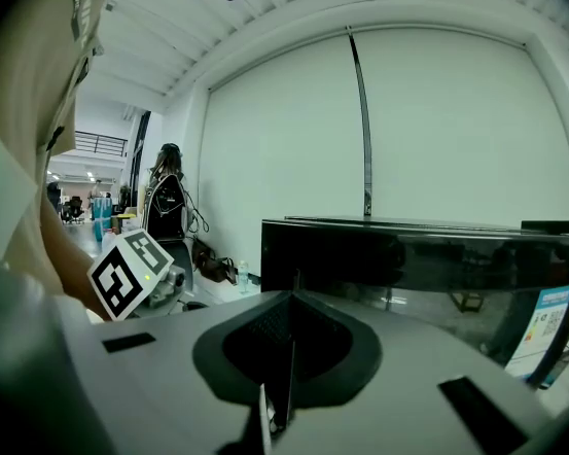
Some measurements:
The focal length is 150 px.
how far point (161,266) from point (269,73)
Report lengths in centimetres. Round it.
Best guess: 175 cm.

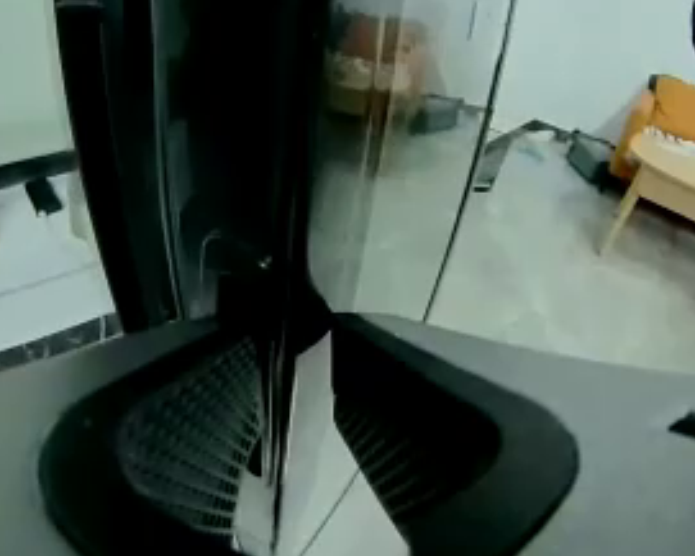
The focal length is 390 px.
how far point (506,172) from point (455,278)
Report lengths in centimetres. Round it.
Best guess: 95 cm.

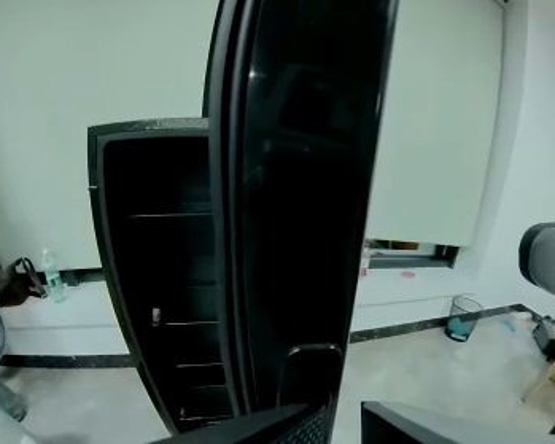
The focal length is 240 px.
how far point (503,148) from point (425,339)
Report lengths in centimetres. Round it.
Best guess: 145 cm.

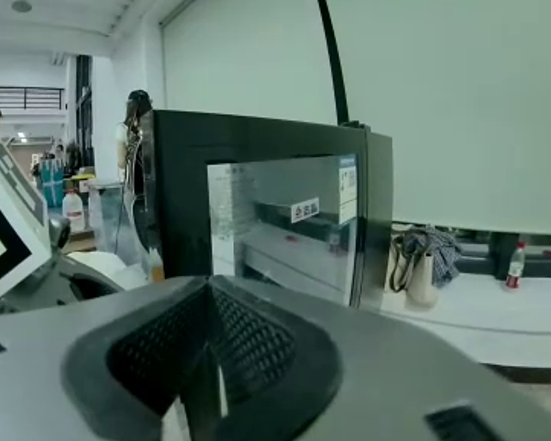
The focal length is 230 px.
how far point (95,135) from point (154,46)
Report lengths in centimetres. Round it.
Best guess: 234 cm.

